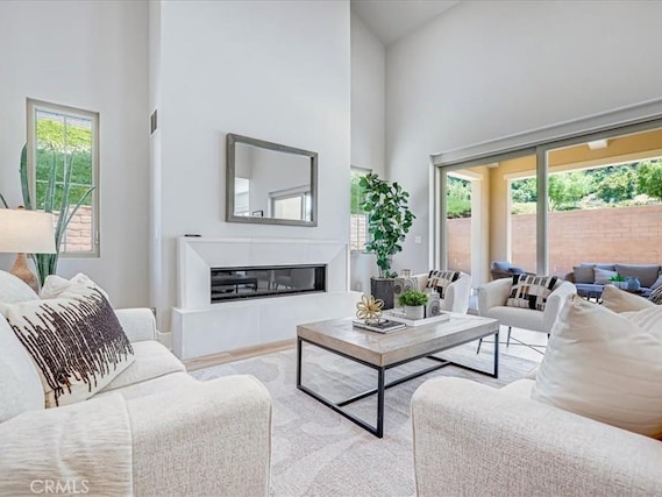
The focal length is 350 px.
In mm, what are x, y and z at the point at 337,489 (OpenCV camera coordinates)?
(28, 1007, 1452)

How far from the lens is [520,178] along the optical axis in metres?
4.44

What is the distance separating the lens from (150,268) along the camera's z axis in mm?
3692

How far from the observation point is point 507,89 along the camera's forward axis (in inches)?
169

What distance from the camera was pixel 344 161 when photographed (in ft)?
15.3

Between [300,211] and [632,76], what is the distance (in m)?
3.57

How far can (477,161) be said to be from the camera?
4.84 metres

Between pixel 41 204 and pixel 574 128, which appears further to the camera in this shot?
pixel 574 128

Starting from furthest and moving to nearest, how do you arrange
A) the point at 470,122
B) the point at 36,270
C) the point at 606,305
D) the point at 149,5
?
the point at 470,122 → the point at 149,5 → the point at 36,270 → the point at 606,305

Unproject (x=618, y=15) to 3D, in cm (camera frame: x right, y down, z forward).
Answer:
(281, -228, 347)

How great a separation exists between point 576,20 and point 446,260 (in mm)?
3134

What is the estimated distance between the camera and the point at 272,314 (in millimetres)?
3729

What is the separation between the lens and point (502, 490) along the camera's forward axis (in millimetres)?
851

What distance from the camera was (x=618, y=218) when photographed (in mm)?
3685

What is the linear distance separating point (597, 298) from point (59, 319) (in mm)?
4504

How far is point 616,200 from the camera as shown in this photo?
3716 millimetres

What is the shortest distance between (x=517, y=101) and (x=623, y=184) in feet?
4.78

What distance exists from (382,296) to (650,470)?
4.23 m

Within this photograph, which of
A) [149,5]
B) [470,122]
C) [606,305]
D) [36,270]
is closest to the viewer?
[606,305]

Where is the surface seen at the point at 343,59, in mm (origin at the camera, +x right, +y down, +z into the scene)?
(167, -2532, 4670)

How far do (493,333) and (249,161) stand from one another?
2867 millimetres

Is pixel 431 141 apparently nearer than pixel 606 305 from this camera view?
No

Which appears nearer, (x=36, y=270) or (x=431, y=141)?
(x=36, y=270)
